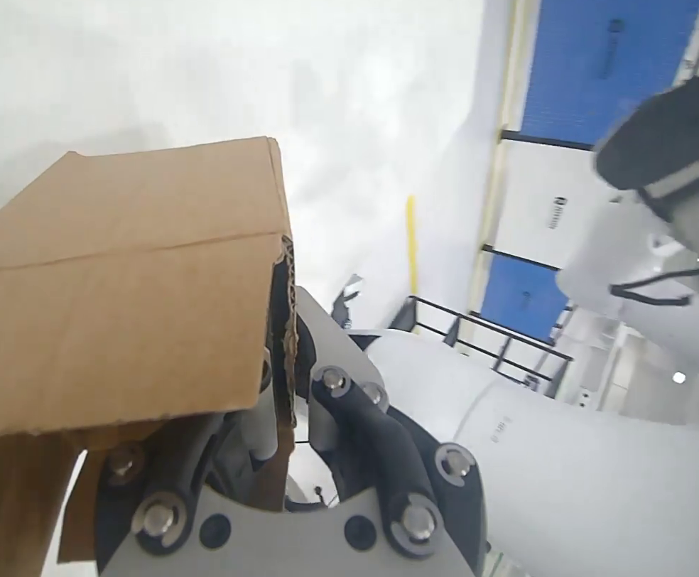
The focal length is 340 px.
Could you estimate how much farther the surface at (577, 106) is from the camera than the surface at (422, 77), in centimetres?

228.9

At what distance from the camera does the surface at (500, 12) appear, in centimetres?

221.2

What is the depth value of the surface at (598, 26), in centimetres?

230.2

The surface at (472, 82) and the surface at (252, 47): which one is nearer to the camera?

surface at (252, 47)

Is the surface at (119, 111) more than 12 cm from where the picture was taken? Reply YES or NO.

YES

